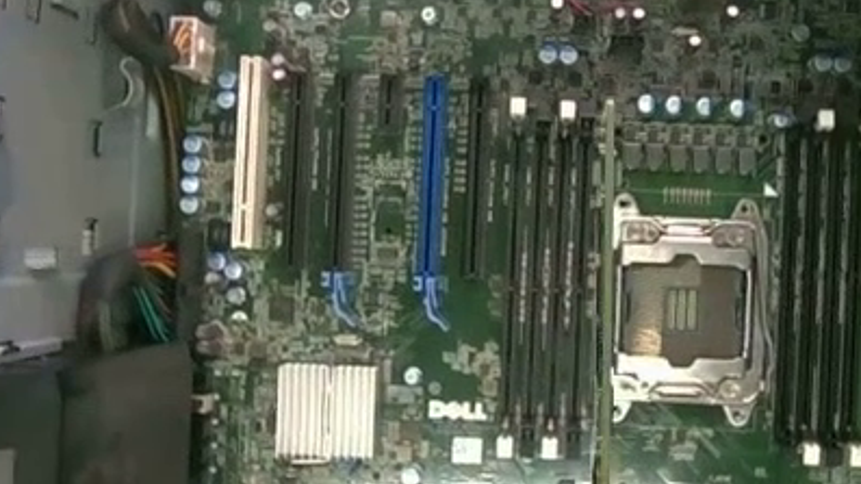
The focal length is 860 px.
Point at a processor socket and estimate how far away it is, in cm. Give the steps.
Location: (688, 304)
Opposite edges: (689, 404), (691, 217)
Apparent span = sqrt((691 - 689)**2 + (404 - 217)**2) = 187 px
True span ~ 8.5 cm
Depth = focal length * true span / apparent span = 860 * 8.5 / 187 = 39.1 cm
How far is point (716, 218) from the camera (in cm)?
39.1
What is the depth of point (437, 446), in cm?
39.1
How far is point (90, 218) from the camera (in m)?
0.332
